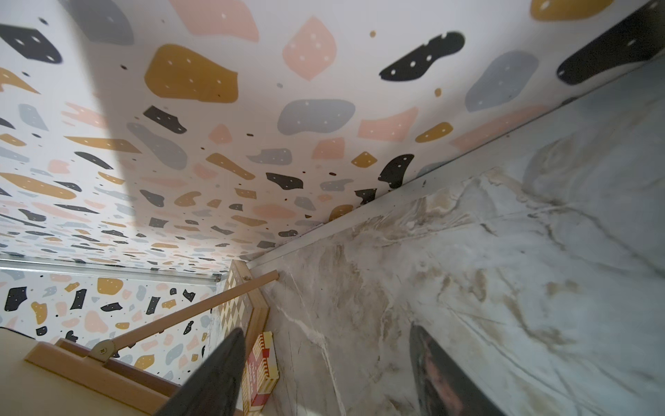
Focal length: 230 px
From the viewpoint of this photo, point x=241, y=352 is 9 centimeters away.
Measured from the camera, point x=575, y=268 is 11 centimeters away.
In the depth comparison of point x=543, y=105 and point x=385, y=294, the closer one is point x=543, y=105.
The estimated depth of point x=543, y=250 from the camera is 12 centimeters.
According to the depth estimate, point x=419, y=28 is 12 centimeters from the camera.
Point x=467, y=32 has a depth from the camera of 12 centimeters.
